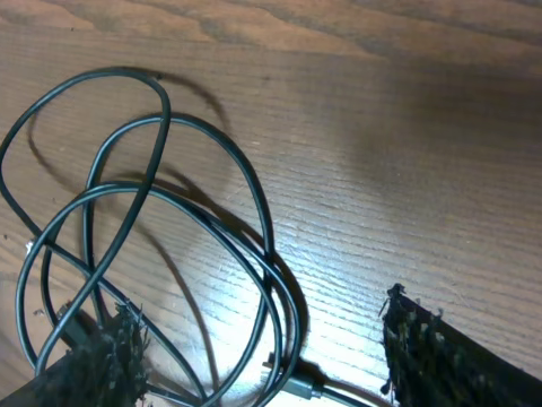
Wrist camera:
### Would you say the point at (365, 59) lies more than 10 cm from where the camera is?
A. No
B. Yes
B.

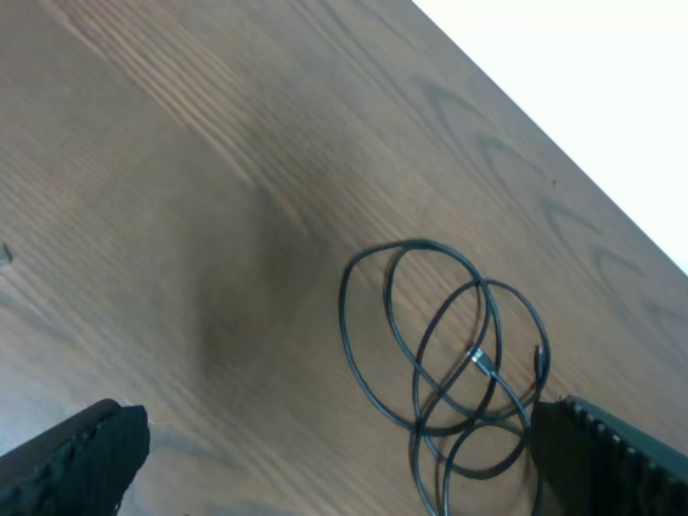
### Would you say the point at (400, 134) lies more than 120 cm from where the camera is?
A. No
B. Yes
A.

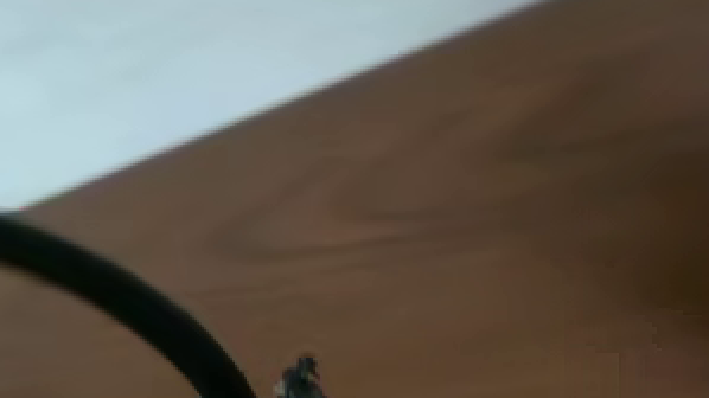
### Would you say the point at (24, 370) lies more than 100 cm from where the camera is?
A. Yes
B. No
B.

